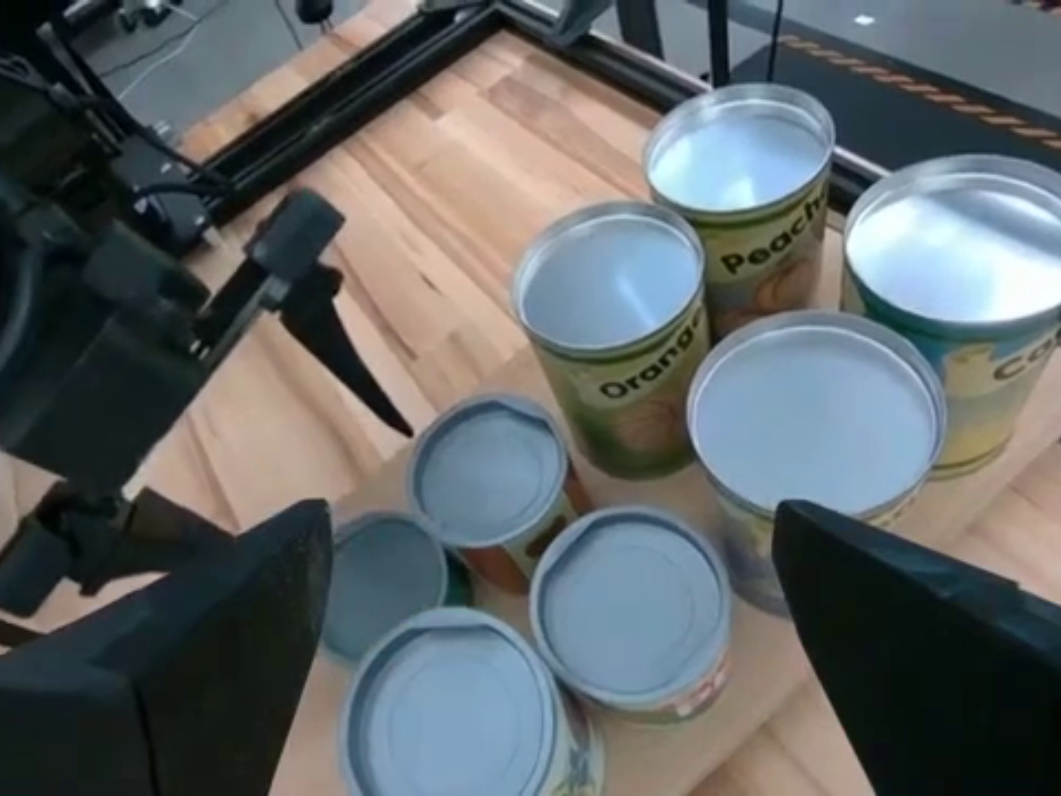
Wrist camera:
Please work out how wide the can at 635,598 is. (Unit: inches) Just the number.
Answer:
2.6
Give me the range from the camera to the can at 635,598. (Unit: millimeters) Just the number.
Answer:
238
